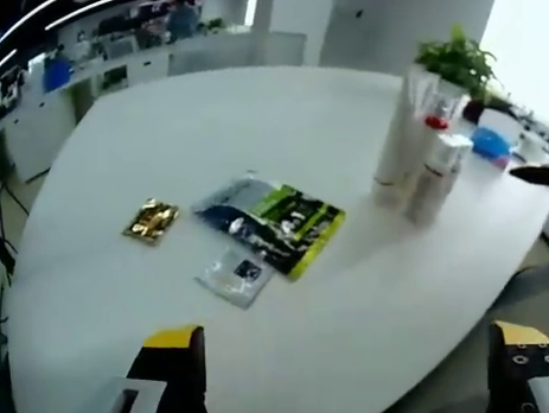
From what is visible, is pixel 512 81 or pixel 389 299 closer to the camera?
pixel 389 299

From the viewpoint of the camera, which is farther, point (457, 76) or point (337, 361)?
point (457, 76)

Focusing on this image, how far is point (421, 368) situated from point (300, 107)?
59.1 cm

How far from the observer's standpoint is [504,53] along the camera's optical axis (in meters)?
1.15

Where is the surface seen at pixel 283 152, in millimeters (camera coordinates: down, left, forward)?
(-90, -14, 416)

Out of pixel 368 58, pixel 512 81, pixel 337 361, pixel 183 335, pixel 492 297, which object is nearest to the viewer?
pixel 183 335

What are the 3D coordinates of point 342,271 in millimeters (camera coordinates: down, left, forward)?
(66, -67, 243)

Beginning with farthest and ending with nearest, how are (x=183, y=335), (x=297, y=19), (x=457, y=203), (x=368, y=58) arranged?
(x=368, y=58) > (x=297, y=19) > (x=457, y=203) > (x=183, y=335)

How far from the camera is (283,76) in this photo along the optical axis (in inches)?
33.78

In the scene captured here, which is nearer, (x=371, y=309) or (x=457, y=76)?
(x=371, y=309)

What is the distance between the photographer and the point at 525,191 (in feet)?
1.27

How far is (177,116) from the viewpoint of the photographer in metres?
0.54

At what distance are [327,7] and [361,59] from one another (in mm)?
809

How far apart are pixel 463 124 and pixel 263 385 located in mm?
995

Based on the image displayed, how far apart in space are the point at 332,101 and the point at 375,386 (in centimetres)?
67.0

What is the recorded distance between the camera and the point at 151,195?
32.9cm

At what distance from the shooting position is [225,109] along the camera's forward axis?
56.4cm

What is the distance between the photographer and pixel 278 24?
213.1 centimetres

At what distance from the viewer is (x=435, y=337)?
6.99 inches

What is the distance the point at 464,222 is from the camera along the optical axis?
11.77 inches

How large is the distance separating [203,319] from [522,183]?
2.484 ft

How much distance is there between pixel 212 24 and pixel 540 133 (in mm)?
5330

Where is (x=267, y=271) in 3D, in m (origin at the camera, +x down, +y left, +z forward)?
(0.063, 0.008, 0.242)
